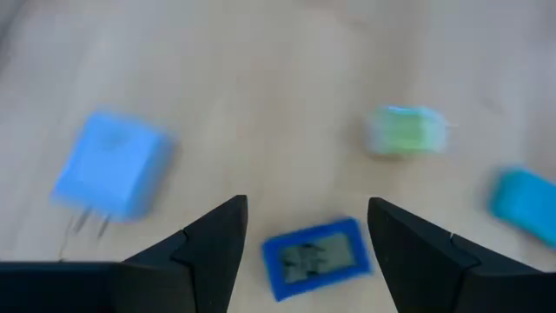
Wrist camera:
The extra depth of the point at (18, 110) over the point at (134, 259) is 0.12 m.
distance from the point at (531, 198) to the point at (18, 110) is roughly 0.34 m
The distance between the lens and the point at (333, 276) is 0.17 m.
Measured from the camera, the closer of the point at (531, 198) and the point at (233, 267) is the point at (233, 267).
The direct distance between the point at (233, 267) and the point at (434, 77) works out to 0.20 m.
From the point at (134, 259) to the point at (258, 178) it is 0.13 m.
